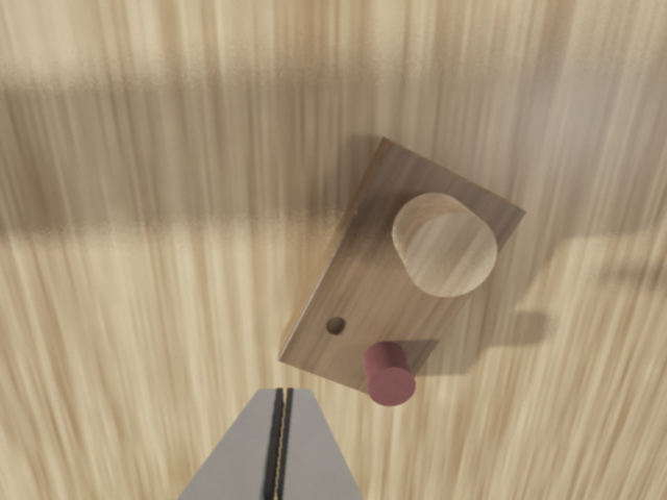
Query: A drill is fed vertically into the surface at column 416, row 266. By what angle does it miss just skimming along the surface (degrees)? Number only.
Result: 90
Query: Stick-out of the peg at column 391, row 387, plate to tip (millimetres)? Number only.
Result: 17
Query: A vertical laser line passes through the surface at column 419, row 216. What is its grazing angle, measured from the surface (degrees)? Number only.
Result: 0
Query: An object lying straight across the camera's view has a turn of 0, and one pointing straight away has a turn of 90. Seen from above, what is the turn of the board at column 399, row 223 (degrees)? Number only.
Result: 64
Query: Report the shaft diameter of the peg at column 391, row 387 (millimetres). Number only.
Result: 18
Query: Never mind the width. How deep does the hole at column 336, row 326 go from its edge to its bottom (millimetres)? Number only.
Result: 4
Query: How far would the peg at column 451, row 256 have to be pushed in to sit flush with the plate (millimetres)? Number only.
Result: 25
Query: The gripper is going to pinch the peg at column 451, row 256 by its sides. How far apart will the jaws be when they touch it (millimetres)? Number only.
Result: 28
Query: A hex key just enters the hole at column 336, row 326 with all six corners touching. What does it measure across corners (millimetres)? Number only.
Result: 9
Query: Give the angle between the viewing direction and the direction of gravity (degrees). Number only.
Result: 22
